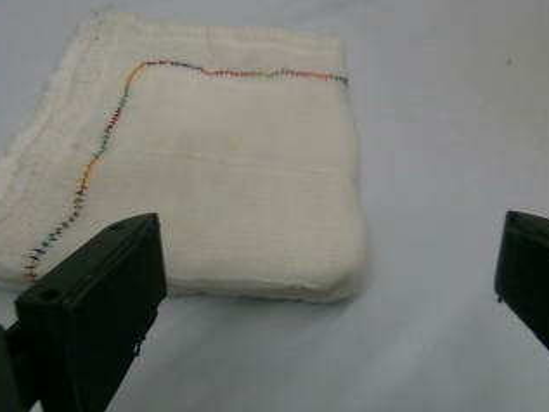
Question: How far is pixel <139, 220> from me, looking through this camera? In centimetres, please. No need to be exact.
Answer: Looks like 9 centimetres.

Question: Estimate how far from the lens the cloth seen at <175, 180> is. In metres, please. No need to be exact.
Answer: 0.16 metres from the camera.

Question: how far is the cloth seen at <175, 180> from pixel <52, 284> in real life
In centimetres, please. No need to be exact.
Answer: My estimate is 10 centimetres.

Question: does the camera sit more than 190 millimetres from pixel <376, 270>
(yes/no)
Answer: no

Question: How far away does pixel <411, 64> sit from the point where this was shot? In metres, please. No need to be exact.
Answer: Close to 0.22 metres.

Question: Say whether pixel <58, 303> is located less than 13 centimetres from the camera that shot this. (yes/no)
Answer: yes

